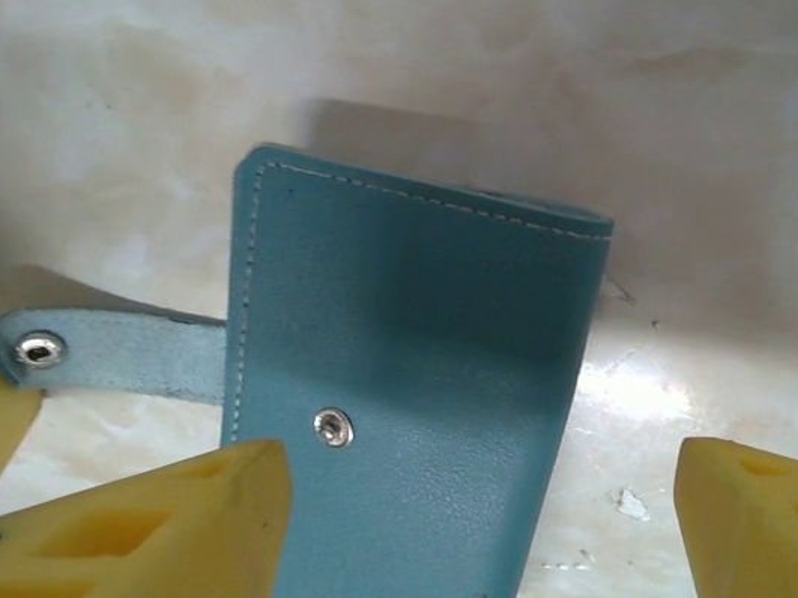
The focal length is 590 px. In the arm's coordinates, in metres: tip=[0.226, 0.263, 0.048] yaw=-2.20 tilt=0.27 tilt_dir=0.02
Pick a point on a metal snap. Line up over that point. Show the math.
Metal snap: pixel (331, 424)
Going straight down, the gripper lands at: (495, 423)
Gap right in the image ≈ -0.033 m
Gap up in the image ≈ -0.004 m
Image right, in the arm's axes = (cos(yaw), sin(yaw)) = (cos(-2.20), sin(-2.20)) = (-0.589, -0.808)
Image up, in the arm's axes = (-sin(yaw), cos(yaw)) = (0.808, -0.589)
Move = gap right × image right + gap up × image up = -0.033 × (-0.589, -0.808) + (-0.004) × (0.808, -0.589) = (0.016, 0.029) m
Target = tip + move = (0.226, 0.263) + (0.016, 0.029) = (0.242, 0.292) m
Length of the move = √(0.016² + 0.029²) = 0.033 m
Already lined up (within 0.02 m)? 0.033 ≥ 0.02, so no
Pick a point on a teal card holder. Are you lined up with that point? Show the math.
Teal card holder: pixel (405, 338)
Going straight down, the gripper lands at: (495, 423)
Gap right in the image ≈ -0.016 m
Gap up in the image ≈ 0.015 m
Image right, in the arm's axes = (cos(yaw), sin(yaw)) = (cos(-2.20), sin(-2.20)) = (-0.589, -0.808)
Image up, in the arm's axes = (-sin(yaw), cos(yaw)) = (0.808, -0.589)
Move = gap right × image right + gap up × image up = -0.016 × (-0.589, -0.808) + 0.015 × (0.808, -0.589) = (0.022, 0.004) m
Target = tip + move = (0.226, 0.263) + (0.022, 0.004) = (0.248, 0.267) m
Length of the move = √(0.022² + 0.004²) = 0.022 m
Lined up (within 0.02 m)? 0.022 ≥ 0.02, so no
